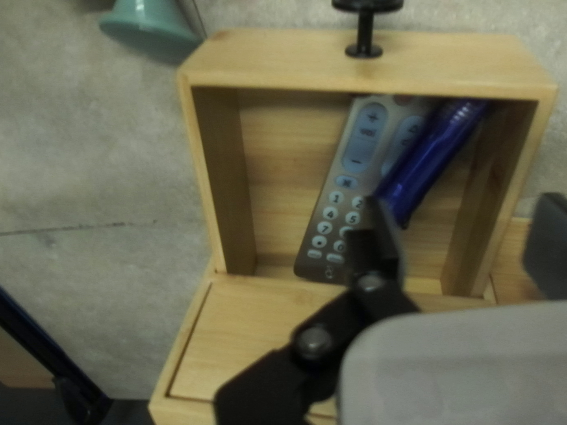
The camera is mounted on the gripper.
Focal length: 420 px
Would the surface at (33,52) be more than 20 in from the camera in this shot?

no

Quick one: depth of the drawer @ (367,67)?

7.0 in

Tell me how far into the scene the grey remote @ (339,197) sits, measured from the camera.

9.7 in

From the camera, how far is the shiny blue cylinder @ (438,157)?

8.1 in

